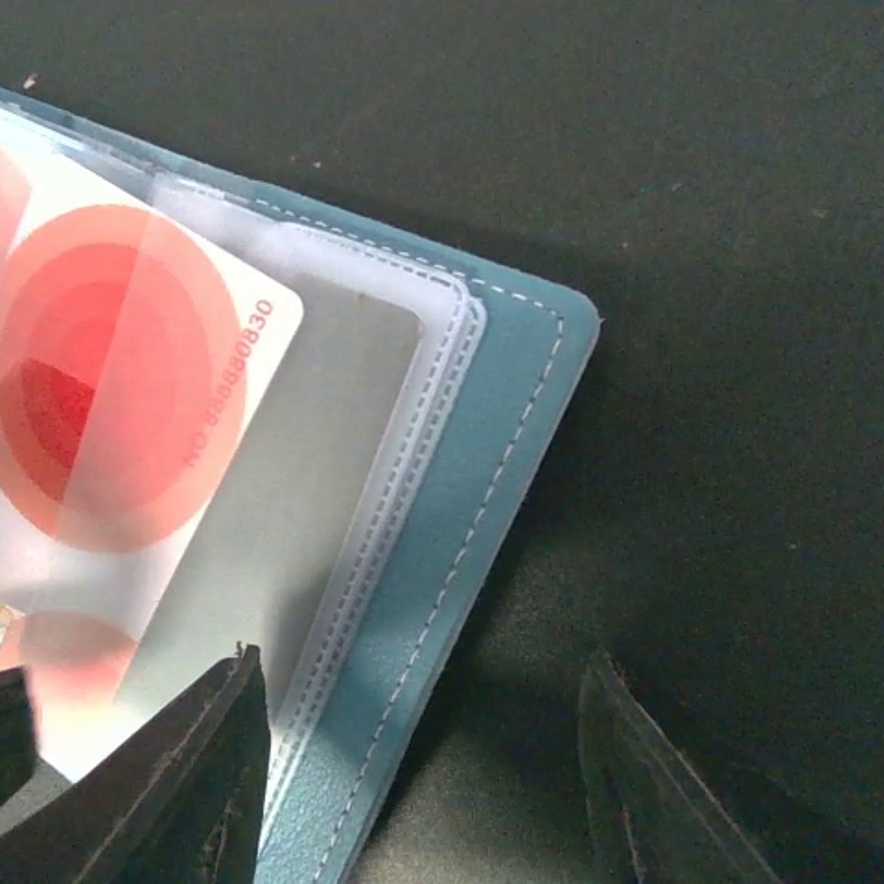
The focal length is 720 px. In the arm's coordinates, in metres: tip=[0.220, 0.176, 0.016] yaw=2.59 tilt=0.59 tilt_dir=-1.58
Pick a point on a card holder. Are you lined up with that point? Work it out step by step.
Card holder: at (356, 523)
Spot straight below the gripper: (425, 694)
Gap right in the picture: about -0.009 m
Gap up in the picture: about 0.023 m
Picture right, in the arm's axes = (cos(yaw), sin(yaw)) = (cos(2.59), sin(2.59)) = (-0.852, 0.524)
Picture up, in the arm's axes = (-sin(yaw), cos(yaw)) = (-0.524, -0.852)
Move = gap right * picture right + gap up * picture up = -0.009 * (-0.852, 0.524) + 0.023 * (-0.524, -0.852) = (-0.004, -0.024) m
Target = tip + move = (0.220, 0.176) + (-0.004, -0.024) = (0.216, 0.152) m
Length of the move = sqrt((-0.004)^2 + (-0.024)^2) = 0.024 m
Lined up (within 0.02 m)? 0.024 >= 0.02, so no
